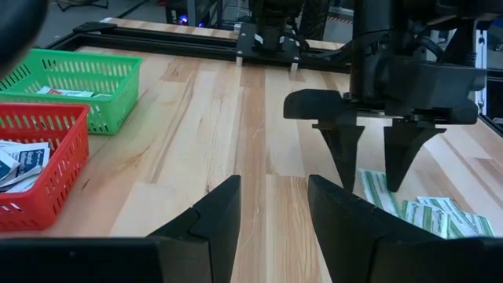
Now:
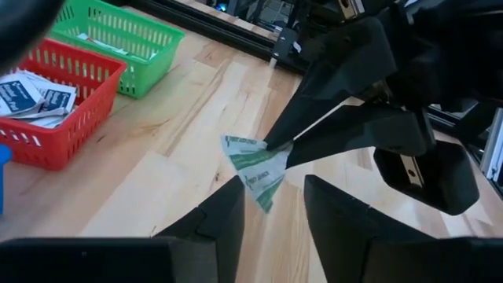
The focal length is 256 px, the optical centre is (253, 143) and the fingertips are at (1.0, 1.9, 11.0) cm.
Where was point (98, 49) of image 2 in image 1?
[58, 99]
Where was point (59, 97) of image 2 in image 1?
[33, 156]
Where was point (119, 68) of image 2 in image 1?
[83, 112]
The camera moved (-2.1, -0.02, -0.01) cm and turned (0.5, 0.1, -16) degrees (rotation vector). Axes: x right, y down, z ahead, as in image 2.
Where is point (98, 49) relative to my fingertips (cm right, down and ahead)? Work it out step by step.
Same point in image 1: (58, 99)
Lens distortion: small
Without the rotation = (58, 99) rotated by (-0.5, -0.1, 16) degrees = (77, 49)
Disparity in x = 77 - 98 = -21 px
Pixels from centre = 77 - 253 = -176 px
Depth = (focal length · move right - pixels from centre · move ahead) / disparity = (256 · (-2.1) - (-176) · (-0.01)) / (-21) = (-537.6 - 1.76) / (-21) = -539.36 / (-21) = 25.7 cm
Right of the camera ≈ -15.8 cm
Down from the camera ≈ -9.7 cm
From the fingertips = (right, down, depth) - fingertips = (-15.8, -9.7, 25.7) - (1.0, 1.9, 11.0) = (-16.8, -11.6, 14.7) cm
Would the fingertips close on that exact spot? no
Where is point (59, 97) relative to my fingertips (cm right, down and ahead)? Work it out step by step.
Same point in image 1: (33, 156)
Lens distortion: small
Without the rotation = (33, 156) rotated by (-0.5, -0.1, 16) degrees = (37, 97)
Disparity in x = 37 - 59 = -22 px
Pixels from centre = 37 - 253 = -216 px
Depth = (focal length · move right - pixels from centre · move ahead) / disparity = (256 · (-2.1) - (-216) · (-0.01)) / (-22) = (-537.6 - 2.16) / (-22) = -539.76 / (-22) = 24.5 cm
Right of the camera ≈ -18.9 cm
Down from the camera ≈ -4.5 cm
From the fingertips = (right, down, depth) - fingertips = (-18.9, -4.5, 24.5) - (1.0, 1.9, 11.0) = (-19.9, -6.4, 13.5) cm
Would the fingertips close on that exact spot? no
